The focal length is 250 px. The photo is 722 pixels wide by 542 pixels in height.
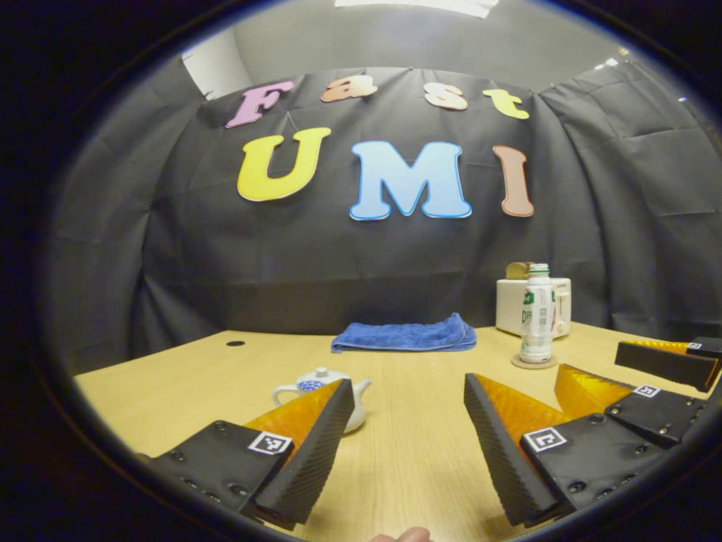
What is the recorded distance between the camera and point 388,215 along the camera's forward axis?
70.7cm

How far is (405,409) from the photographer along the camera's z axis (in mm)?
271

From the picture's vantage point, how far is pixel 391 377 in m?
0.388

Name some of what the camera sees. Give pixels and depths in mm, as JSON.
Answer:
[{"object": "wooden table", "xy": [417, 452], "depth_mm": 174}, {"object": "small white teapot", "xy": [311, 382], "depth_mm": 241}, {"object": "bottle", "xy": [538, 312], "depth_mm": 325}]

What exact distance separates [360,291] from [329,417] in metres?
0.614

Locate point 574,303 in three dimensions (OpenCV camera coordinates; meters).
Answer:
(0.745, 0.128, 0.590)

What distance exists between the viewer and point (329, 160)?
747mm

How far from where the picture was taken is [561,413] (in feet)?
0.194

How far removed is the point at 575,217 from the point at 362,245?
2.590ft

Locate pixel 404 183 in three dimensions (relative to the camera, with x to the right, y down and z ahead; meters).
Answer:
(0.127, -0.316, 0.705)

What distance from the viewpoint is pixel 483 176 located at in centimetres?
68.1

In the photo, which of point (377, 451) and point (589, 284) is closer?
point (377, 451)

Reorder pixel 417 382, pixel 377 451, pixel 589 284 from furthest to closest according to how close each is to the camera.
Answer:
pixel 589 284
pixel 417 382
pixel 377 451

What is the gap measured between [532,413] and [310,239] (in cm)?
73.1

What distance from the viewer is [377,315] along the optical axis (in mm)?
705

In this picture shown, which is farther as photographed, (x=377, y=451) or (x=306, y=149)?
(x=306, y=149)

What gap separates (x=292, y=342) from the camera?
0.661 meters

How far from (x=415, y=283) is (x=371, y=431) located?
0.521 metres
